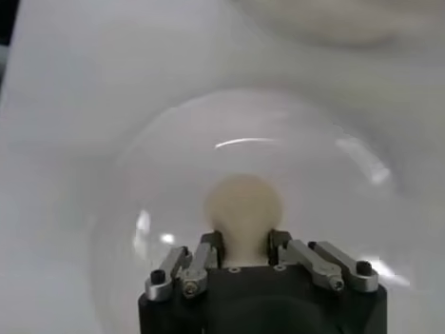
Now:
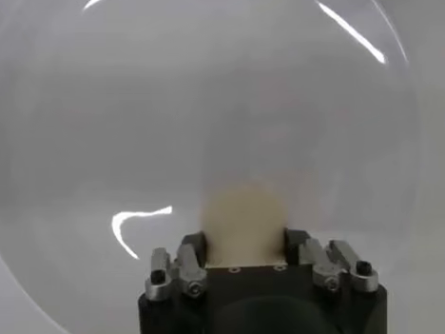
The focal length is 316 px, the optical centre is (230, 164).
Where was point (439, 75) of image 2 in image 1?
[417, 229]
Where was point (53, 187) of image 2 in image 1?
[120, 256]
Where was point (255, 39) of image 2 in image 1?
[286, 178]
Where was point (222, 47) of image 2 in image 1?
[262, 179]
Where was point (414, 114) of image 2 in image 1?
[392, 255]
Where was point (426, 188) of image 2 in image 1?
[392, 313]
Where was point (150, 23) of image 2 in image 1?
[215, 153]
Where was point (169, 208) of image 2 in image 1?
hidden
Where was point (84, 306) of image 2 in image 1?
out of view
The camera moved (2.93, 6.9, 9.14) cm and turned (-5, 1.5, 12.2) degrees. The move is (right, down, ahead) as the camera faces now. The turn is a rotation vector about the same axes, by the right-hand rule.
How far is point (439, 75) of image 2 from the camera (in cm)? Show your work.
Same point in image 1: (417, 229)
Lens distortion: small
Corrected for the turn = (417, 229) rotated by (5, -1.5, -12.2) degrees = (411, 161)
Shift in y = 161 − 75 = 86 px
Pixels from centre = 161 − 164 = -3 px
Depth = (focal length × move down − pixels from centre × move ahead) / shift = (316 × 6.9 − (-3) × 9.14) / 86 = (2180.4 − (-27.42)) / 86 = 2207.82 / 86 = 25.7 cm
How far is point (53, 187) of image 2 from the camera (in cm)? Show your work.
Same point in image 1: (120, 256)
Lens distortion: small
Corrected for the turn = (120, 256) rotated by (5, -1.5, -12.2) degrees = (132, 249)
Shift in x = 132 − 53 = 79 px
Pixels from centre = 132 − 230 = -98 px
Depth = (focal length × move right − pixels from centre × move ahead) / shift = (316 × 2.93 − (-98) × 9.14) / 79 = (925.88 − (-895.72)) / 79 = 1821.6 / 79 = 23.1 cm
